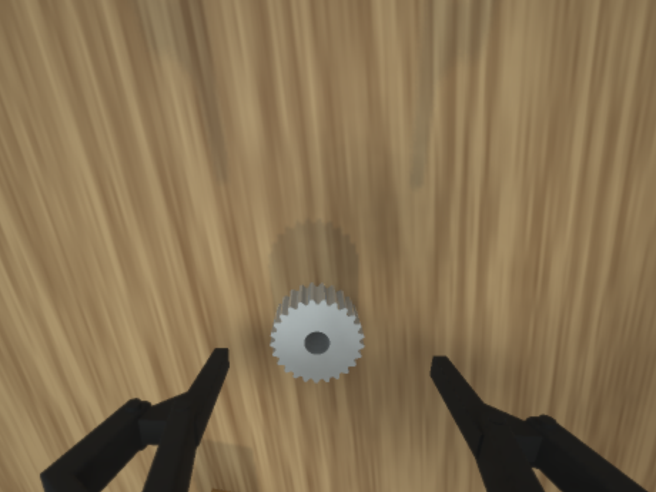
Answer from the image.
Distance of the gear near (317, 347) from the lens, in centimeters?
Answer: 17.3 cm.
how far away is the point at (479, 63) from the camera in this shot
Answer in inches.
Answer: 6.4 in.
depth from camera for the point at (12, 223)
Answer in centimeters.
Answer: 16.6 cm.
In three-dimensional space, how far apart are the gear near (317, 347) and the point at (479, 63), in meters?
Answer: 0.147 m.
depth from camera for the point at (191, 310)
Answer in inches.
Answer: 7.2 in.
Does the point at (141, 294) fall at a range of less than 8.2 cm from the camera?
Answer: No.
